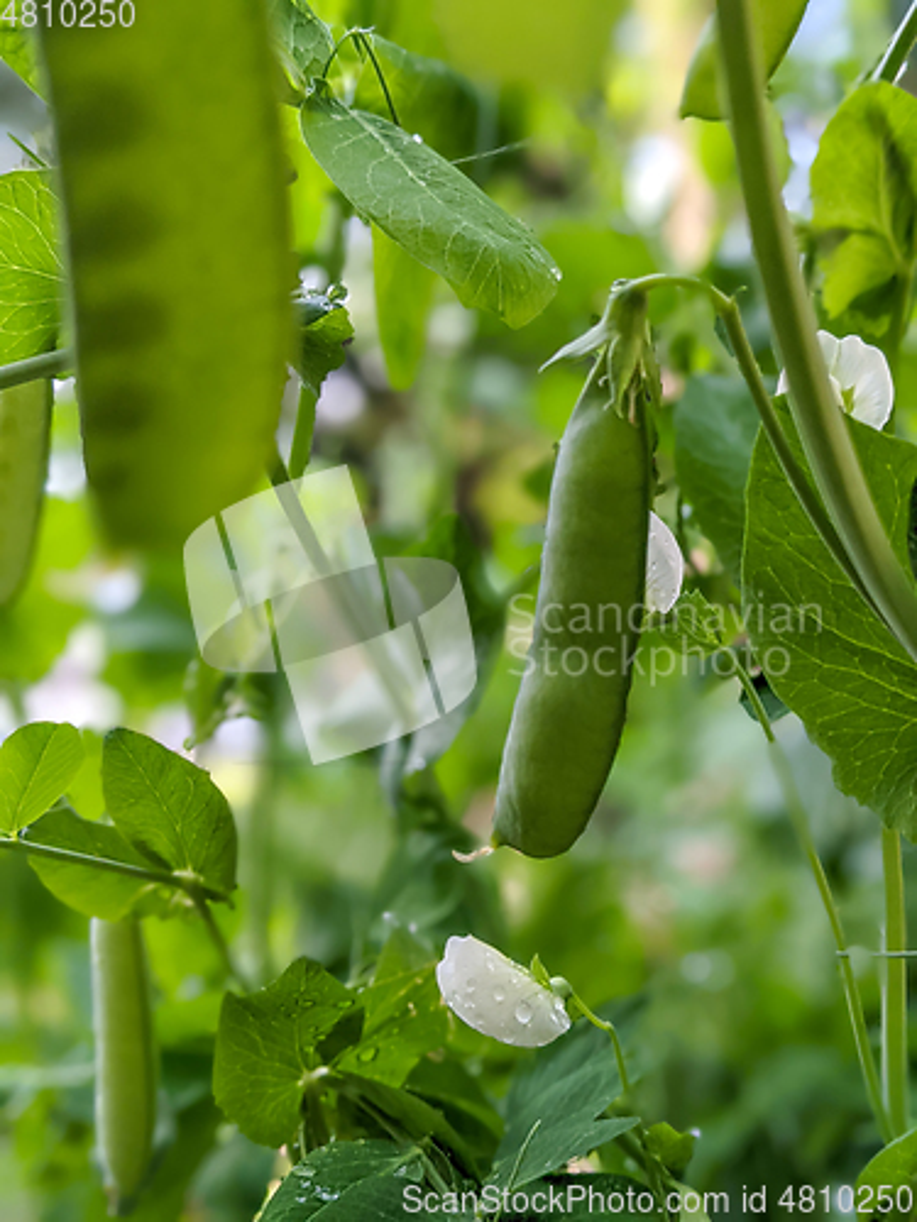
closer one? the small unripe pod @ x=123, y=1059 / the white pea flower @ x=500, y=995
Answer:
The white pea flower
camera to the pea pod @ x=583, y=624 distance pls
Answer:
21.6 centimeters
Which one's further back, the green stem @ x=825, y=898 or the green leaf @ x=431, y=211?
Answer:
The green stem
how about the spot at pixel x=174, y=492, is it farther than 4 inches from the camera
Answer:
Yes
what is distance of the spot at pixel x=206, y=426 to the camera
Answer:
15.1 centimeters
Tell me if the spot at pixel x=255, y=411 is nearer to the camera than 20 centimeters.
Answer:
Yes
